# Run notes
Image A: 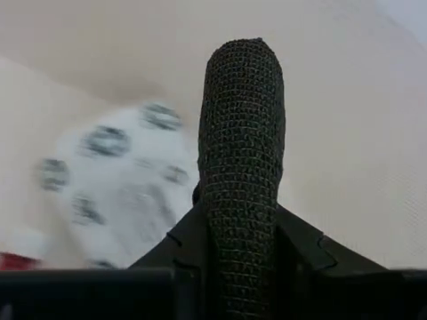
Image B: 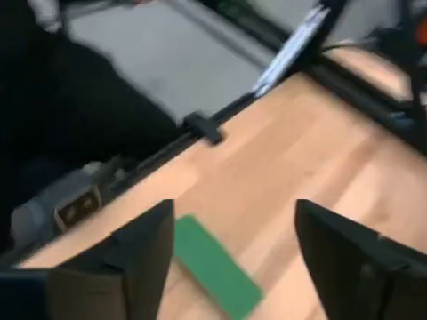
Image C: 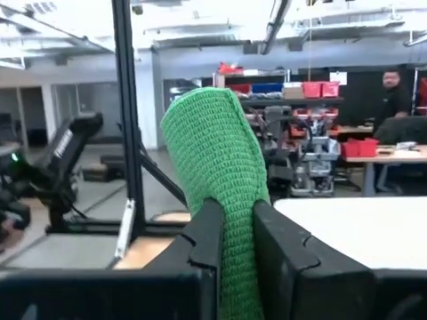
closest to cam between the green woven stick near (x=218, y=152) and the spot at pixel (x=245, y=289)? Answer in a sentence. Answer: The nearer to the camera, of the green woven stick near (x=218, y=152) and the spot at pixel (x=245, y=289), is the spot at pixel (x=245, y=289).
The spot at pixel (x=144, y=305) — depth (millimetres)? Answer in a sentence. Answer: Measured from the camera, the spot at pixel (x=144, y=305) is 34 millimetres away.
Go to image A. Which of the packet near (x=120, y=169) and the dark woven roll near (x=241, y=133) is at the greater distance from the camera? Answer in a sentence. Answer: From the camera's viewpoint, the farther of the packet near (x=120, y=169) and the dark woven roll near (x=241, y=133) is the packet.
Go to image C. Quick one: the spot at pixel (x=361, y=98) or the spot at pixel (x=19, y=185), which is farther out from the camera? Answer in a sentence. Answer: Ranking the spot at pixel (x=19, y=185) and the spot at pixel (x=361, y=98) by depth, the farther comes out as the spot at pixel (x=361, y=98).
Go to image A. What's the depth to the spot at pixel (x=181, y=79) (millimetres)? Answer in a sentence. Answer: Measured from the camera, the spot at pixel (x=181, y=79) is 228 millimetres away.
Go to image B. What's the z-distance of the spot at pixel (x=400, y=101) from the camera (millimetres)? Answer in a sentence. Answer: The spot at pixel (x=400, y=101) appears at a camera distance of 470 millimetres.
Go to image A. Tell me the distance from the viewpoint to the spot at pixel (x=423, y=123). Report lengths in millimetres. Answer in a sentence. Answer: The range from the camera to the spot at pixel (x=423, y=123) is 215 millimetres.
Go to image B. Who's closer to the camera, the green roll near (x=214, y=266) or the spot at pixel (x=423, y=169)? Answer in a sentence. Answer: Out of the green roll near (x=214, y=266) and the spot at pixel (x=423, y=169), closest to the camera is the green roll near (x=214, y=266).
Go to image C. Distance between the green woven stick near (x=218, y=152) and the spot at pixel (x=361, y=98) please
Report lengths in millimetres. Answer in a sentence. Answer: As the crow flies, the green woven stick near (x=218, y=152) to the spot at pixel (x=361, y=98) is 4398 millimetres.
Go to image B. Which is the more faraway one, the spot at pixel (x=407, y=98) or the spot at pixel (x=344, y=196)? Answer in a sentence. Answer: Of the spot at pixel (x=407, y=98) and the spot at pixel (x=344, y=196), the more remote from the camera is the spot at pixel (x=407, y=98).
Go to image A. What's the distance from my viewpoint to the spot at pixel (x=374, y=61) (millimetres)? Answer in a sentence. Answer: The spot at pixel (x=374, y=61) lies at roughly 183 millimetres from the camera.
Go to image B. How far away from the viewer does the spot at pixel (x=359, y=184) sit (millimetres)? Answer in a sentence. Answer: The estimated depth of the spot at pixel (x=359, y=184) from the camera is 387 millimetres.
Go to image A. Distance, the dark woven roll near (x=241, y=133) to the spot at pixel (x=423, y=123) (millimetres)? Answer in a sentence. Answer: A straight line from the dark woven roll near (x=241, y=133) to the spot at pixel (x=423, y=123) would be 195 millimetres long.
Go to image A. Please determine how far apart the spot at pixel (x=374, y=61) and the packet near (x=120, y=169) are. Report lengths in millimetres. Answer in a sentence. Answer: The segment joining the spot at pixel (x=374, y=61) and the packet near (x=120, y=169) has a length of 181 millimetres.
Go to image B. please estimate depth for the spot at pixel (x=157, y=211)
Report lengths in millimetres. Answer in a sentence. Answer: The camera is separated from the spot at pixel (x=157, y=211) by 92 millimetres.
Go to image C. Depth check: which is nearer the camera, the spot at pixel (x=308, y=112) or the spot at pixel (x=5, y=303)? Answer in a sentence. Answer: In the depth comparison of the spot at pixel (x=308, y=112) and the spot at pixel (x=5, y=303), the closer one is the spot at pixel (x=5, y=303).
